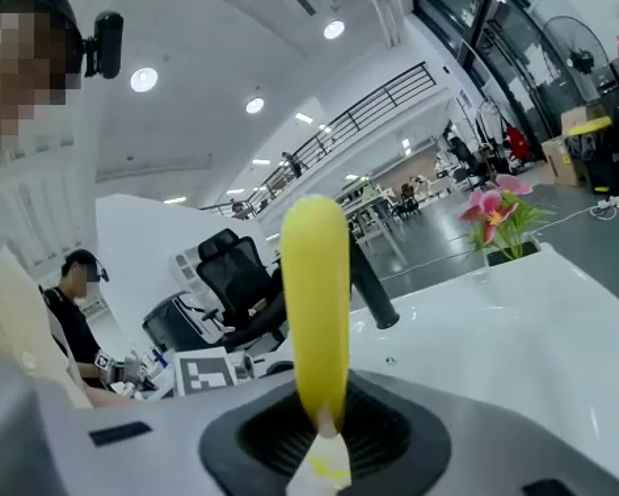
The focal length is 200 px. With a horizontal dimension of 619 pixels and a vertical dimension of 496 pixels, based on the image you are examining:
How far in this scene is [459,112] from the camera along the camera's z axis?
3.428 m

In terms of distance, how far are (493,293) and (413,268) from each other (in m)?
1.751

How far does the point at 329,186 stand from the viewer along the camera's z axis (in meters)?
6.051

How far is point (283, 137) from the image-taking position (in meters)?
5.744

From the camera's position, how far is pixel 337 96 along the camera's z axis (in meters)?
5.001

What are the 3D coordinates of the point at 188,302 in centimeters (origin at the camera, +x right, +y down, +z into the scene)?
(-161.7, 67.6, 237.6)

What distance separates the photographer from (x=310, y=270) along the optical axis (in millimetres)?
63

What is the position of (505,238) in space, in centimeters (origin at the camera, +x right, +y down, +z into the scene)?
(22.0, -1.8, 16.3)

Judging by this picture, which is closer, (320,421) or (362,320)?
(320,421)

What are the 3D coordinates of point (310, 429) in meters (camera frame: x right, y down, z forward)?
(-0.002, 0.090, 0.075)

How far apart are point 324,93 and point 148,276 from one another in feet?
19.835

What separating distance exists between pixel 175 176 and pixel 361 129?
534.5 centimetres

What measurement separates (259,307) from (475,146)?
185.34 inches

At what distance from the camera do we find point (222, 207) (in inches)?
254.92

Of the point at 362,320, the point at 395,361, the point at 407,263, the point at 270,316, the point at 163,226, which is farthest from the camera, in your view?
the point at 163,226

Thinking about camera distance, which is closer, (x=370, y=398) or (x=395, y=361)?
(x=370, y=398)

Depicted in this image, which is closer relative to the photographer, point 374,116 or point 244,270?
point 244,270

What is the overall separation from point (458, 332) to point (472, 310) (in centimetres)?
4.1

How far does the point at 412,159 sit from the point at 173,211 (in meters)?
5.901

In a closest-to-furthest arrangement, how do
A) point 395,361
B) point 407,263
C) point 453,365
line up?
1. point 453,365
2. point 395,361
3. point 407,263

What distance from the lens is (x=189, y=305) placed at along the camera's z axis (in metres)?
2.367

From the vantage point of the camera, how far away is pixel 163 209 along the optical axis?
367.5 cm

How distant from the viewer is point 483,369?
138 mm
